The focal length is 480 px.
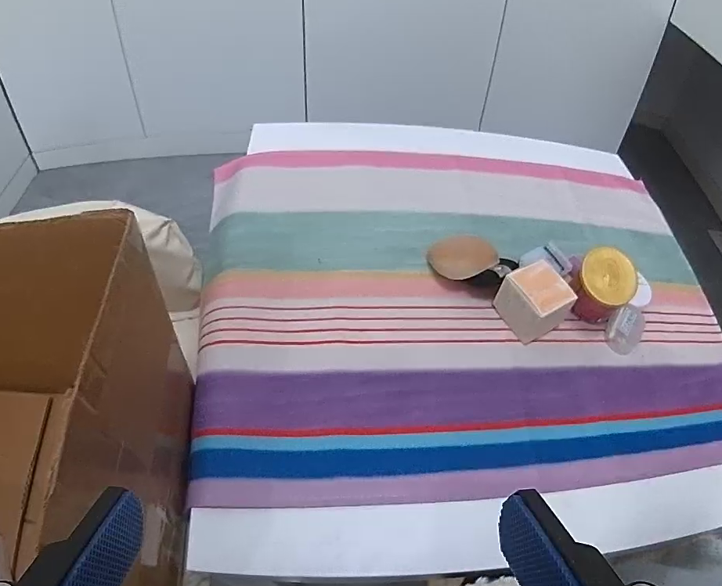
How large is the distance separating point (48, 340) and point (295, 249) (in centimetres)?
24.5

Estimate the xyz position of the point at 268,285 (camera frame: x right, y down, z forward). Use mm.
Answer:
(-84, -8, 437)

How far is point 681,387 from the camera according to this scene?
40.1cm

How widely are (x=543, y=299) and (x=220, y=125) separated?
3.654 feet

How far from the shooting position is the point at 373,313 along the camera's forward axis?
42.5cm

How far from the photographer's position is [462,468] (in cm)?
34.1

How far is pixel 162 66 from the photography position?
108.8cm

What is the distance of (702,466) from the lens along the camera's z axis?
34.9 cm

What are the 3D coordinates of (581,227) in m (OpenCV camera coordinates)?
(0.263, -0.085, 0.532)

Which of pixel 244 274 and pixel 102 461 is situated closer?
pixel 102 461

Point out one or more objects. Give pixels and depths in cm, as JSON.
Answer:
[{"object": "small peach box", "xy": [534, 299], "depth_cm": 39.3}, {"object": "brown compact", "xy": [460, 257], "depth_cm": 44.4}, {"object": "striped cloth", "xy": [447, 398], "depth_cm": 37.7}, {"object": "white table", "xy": [323, 542], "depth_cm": 29.9}]

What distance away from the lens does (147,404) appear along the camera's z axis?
258 millimetres

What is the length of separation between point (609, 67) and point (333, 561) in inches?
50.95

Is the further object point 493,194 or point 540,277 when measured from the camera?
point 493,194

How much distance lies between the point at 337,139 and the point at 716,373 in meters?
0.528

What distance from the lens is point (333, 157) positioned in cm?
57.1

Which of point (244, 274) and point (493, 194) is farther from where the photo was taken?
point (493, 194)

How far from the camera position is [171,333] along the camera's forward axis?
1.012 feet
